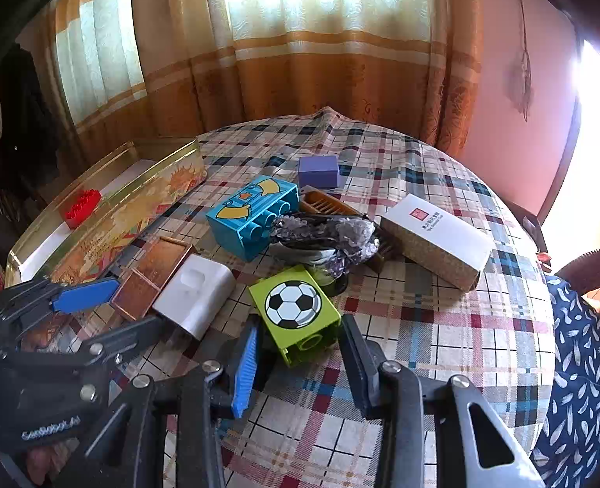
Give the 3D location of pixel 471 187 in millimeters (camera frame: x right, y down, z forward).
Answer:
(184, -64, 206)

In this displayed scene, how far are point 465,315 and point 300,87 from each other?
2.046ft

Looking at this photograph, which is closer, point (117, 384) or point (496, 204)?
point (117, 384)

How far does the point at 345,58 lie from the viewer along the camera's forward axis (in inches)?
17.61

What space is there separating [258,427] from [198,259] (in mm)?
108

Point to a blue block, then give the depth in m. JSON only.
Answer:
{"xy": [253, 216], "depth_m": 0.158}

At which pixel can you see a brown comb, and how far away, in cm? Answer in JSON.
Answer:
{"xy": [327, 204], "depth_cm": 18.6}

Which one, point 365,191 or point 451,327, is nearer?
point 451,327

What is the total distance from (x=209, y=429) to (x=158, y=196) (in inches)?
9.07

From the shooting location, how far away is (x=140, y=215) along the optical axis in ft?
0.652

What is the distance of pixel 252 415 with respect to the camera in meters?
0.095

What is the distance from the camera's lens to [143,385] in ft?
0.187

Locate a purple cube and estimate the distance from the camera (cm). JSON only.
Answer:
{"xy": [319, 171], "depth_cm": 21.9}

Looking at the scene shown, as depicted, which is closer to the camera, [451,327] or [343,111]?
[451,327]

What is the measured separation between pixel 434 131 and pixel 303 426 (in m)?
0.619

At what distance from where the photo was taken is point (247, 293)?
152 mm

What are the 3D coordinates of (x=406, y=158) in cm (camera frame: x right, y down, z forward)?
(12.4, -10.2, 25.0)

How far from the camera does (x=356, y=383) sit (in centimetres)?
7.2

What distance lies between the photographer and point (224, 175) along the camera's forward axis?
0.271 meters

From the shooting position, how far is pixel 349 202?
21.2cm

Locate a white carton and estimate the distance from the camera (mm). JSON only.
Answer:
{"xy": [437, 235], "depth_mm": 135}
